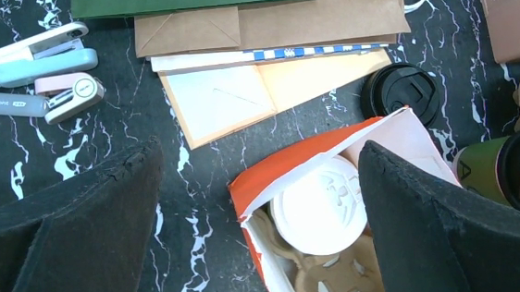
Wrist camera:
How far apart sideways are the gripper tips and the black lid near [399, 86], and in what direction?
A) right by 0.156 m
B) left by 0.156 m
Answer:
A)
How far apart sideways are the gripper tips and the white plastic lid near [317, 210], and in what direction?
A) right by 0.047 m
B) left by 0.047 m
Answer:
A)
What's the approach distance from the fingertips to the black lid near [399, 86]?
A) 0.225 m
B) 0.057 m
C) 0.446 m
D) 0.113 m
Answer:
A)
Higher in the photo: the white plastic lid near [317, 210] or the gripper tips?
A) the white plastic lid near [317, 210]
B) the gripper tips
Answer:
B)
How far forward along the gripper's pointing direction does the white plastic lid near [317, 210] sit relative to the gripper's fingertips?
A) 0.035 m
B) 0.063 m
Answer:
B)
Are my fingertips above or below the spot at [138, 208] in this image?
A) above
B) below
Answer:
A)
